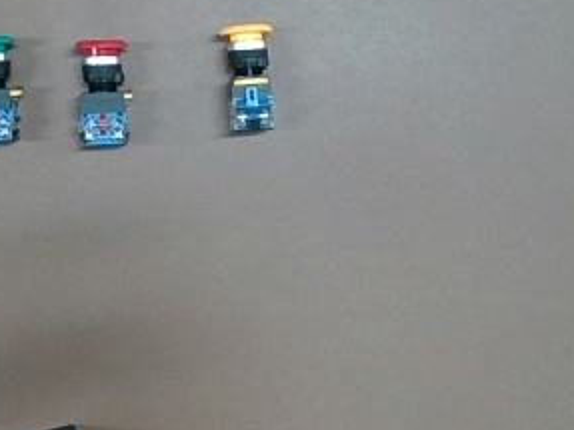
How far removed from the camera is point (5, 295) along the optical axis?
58.6 cm

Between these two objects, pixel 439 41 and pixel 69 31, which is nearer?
pixel 69 31

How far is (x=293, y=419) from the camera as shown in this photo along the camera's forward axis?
24.94 inches

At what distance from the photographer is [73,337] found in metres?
0.598

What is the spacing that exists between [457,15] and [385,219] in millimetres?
166

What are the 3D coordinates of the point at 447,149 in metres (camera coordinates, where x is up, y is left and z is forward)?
(0.052, -0.123, 0.621)

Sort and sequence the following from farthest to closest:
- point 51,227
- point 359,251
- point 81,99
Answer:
1. point 359,251
2. point 51,227
3. point 81,99

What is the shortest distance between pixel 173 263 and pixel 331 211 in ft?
0.427

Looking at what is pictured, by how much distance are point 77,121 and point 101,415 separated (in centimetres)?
23.5

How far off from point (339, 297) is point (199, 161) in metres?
0.155

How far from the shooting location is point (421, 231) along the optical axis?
0.627 metres

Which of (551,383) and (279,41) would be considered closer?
(279,41)

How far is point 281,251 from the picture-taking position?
2.012 ft

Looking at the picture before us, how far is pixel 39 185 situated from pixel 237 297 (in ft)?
0.582

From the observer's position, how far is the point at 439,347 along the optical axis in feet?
2.106

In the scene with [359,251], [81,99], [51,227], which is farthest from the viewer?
[359,251]

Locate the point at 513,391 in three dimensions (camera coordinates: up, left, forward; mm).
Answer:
(-143, -182, 656)

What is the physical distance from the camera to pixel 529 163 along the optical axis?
631mm

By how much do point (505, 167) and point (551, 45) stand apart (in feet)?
0.328

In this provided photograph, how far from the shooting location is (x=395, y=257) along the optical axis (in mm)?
627

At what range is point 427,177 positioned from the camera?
0.621 metres

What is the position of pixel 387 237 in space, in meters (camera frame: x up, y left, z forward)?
(-0.017, -0.077, 0.624)

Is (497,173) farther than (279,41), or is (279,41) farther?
(497,173)
